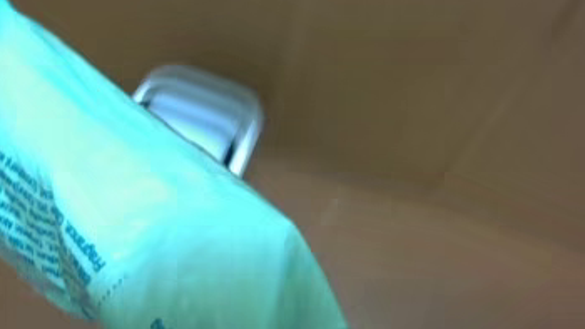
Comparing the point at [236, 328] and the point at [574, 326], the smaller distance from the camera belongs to the point at [236, 328].
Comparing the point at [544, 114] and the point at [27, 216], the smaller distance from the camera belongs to the point at [27, 216].
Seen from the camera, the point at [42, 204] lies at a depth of 7.8 centimetres.
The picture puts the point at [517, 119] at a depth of 40.7 centimetres.
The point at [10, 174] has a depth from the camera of 7.9 centimetres.
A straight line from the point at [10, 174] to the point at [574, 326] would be 42.6 centimetres long.
